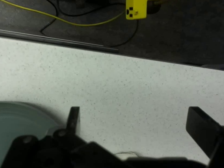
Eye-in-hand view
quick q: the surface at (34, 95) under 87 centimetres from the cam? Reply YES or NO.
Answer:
YES
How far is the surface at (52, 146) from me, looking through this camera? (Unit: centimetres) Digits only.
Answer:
10.8
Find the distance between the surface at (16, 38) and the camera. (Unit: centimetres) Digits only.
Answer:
33.3
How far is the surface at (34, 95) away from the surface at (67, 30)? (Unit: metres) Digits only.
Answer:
0.822
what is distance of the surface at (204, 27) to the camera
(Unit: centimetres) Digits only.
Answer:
125.7
